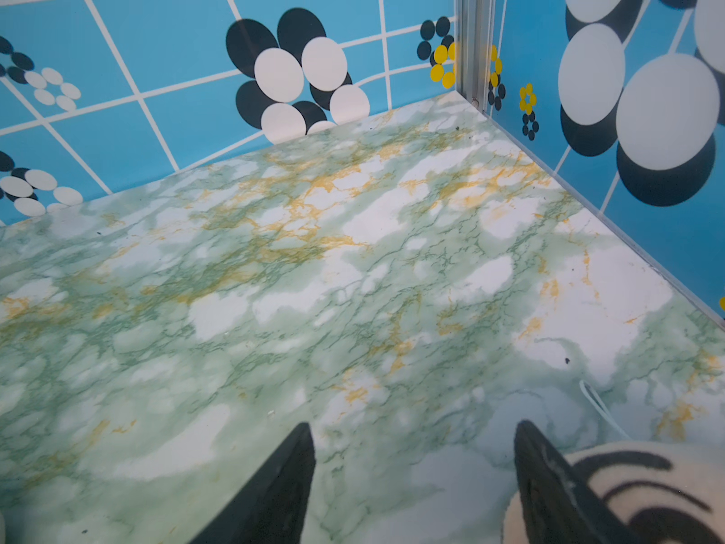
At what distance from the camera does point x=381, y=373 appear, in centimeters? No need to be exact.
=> approximately 19 cm
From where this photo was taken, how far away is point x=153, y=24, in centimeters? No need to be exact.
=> approximately 35 cm
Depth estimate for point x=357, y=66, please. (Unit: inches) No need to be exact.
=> approximately 16 in
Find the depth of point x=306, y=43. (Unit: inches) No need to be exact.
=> approximately 15 in
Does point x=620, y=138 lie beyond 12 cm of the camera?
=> yes
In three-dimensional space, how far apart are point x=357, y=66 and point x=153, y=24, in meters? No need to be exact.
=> approximately 0.21 m
